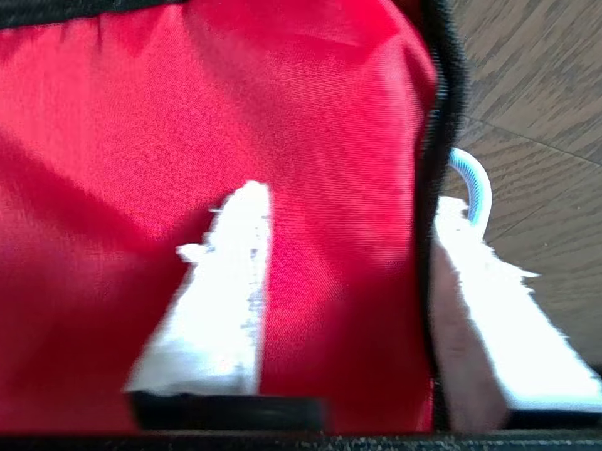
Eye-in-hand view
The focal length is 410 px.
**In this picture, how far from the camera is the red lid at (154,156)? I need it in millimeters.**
144

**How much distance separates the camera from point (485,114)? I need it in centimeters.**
17.9

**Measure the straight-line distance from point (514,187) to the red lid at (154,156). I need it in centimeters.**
17.9

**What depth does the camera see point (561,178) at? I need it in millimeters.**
207

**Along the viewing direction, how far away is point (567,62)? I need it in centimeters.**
15.8

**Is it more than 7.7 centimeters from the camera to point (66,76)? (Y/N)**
Y

